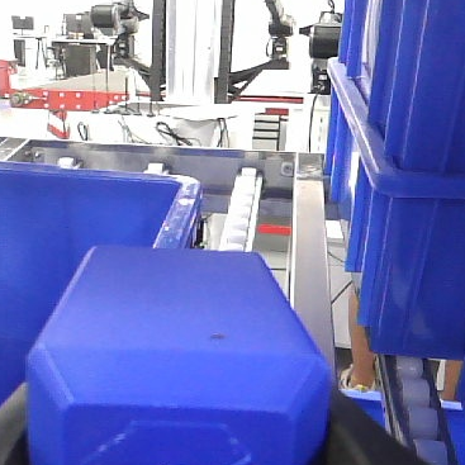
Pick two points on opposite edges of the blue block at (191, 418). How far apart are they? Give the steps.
True size ≈ 4.3 cm
Opposite edges: (28, 418), (326, 418)
Size in the image = 326 - 28 = 298 px
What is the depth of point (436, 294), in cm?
51.7
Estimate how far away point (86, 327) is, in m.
0.10
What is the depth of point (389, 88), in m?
0.56
